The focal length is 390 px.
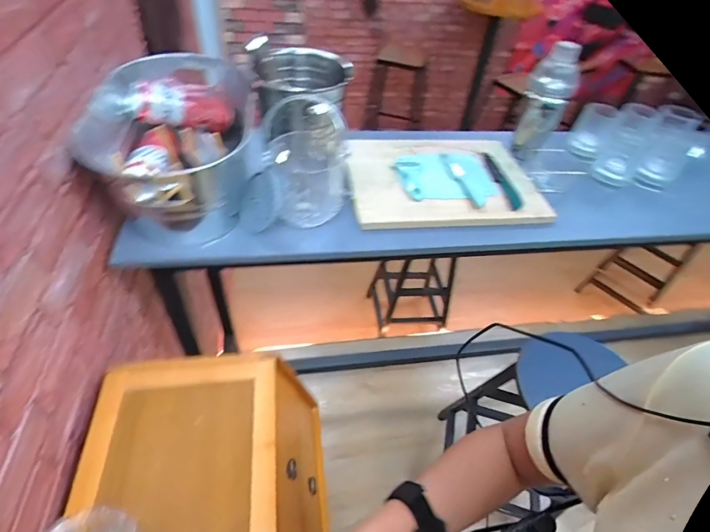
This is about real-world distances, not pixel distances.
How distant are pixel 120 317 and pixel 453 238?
56.3 centimetres

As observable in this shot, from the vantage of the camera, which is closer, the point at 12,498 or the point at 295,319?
the point at 12,498

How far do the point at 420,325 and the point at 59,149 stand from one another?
4.540ft

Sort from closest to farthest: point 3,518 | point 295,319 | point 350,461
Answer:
point 3,518, point 350,461, point 295,319

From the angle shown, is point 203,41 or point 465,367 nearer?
point 465,367

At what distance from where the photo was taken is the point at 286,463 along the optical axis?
534 mm

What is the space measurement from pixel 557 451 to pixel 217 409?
1.336 ft

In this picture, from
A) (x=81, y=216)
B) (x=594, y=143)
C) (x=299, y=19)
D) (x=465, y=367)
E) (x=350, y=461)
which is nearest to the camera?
(x=81, y=216)

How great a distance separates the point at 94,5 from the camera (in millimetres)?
592

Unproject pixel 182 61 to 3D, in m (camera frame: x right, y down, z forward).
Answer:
(-0.289, -0.344, 0.654)

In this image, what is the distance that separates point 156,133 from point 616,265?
2.162 meters

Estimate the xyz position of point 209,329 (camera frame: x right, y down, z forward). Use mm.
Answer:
(-457, 201, 1230)

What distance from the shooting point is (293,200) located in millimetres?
635

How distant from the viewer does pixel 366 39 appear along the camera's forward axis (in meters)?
2.360

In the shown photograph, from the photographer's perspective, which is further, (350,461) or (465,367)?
(465,367)

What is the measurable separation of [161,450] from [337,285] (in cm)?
134.9

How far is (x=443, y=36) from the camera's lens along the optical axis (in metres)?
2.393

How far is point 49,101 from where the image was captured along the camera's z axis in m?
0.463

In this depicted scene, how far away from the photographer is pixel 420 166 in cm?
76.4

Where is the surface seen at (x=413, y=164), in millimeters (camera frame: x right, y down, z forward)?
(115, -199, 767)

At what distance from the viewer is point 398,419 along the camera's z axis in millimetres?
1366

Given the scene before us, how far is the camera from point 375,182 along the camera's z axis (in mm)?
722

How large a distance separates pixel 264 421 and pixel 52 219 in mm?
357
